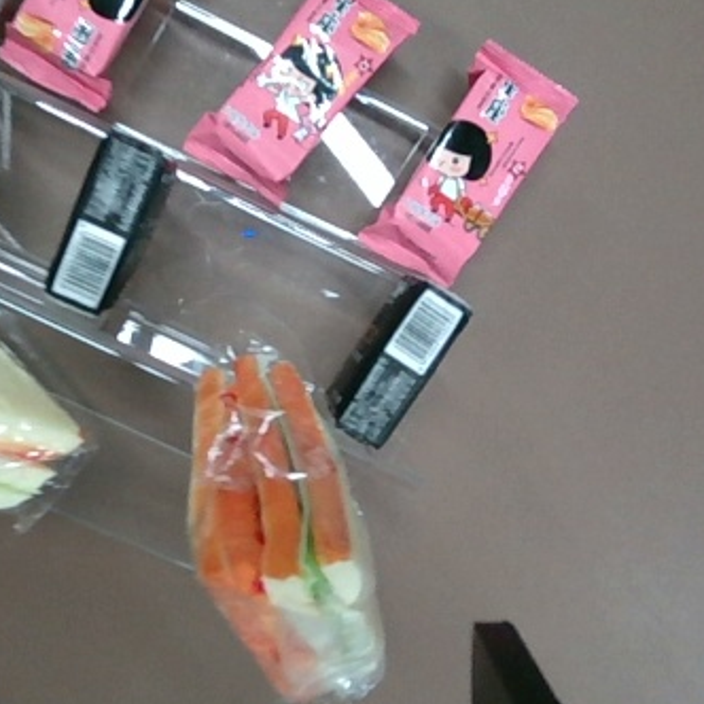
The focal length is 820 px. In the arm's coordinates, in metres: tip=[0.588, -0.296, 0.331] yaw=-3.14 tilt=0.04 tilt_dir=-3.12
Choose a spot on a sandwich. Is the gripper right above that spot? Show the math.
Sandwich: at (285, 526)
Spot straight below the gripper: (248, 459)
Gap right in the image ~ 0.011 m
Gap up in the image ~ -0.015 m
Image right, in the arm's axes = (cos(yaw), sin(yaw)) = (cos(-3.14), sin(-3.14)) = (-1.000, -0.002)
Image up, in the arm's axes = (-sin(yaw), cos(yaw)) = (0.002, -1.000)
Move = gap right * image right + gap up * image up = 0.011 * (-1.000, -0.002) + (-0.015) * (0.002, -1.000) = (-0.011, 0.015) m
Target = tip + move = (0.588, -0.296) + (-0.011, 0.015) = (0.577, -0.281) m
Distance to move = sqrt((-0.011)**2 + 0.015**2) = 0.019 m
Lined up (within 0.02 m)? 0.019 < 0.02, so yes
